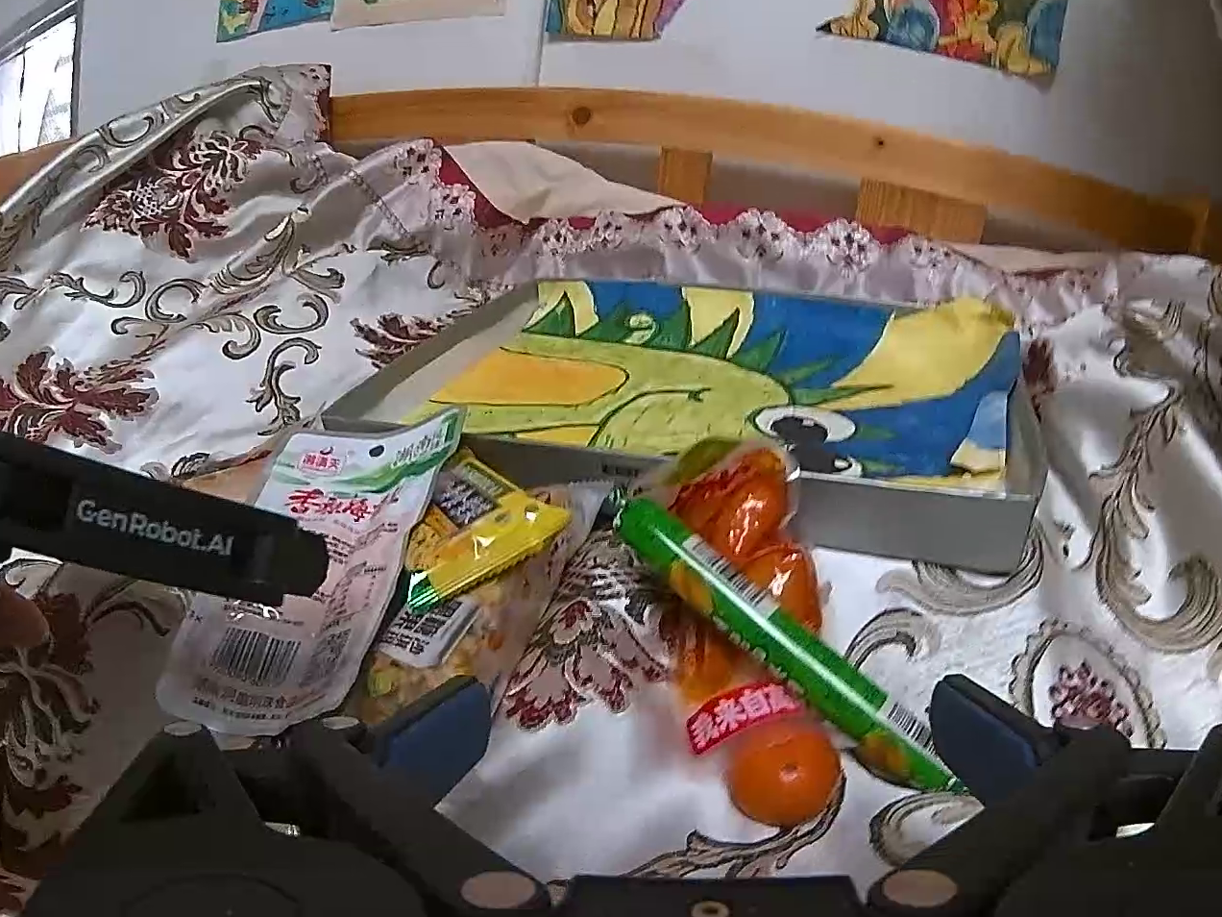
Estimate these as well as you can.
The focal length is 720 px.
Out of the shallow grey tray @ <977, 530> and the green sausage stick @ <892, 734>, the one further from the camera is the shallow grey tray.
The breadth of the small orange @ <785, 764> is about 3 centimetres.
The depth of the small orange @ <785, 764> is 20 centimetres.
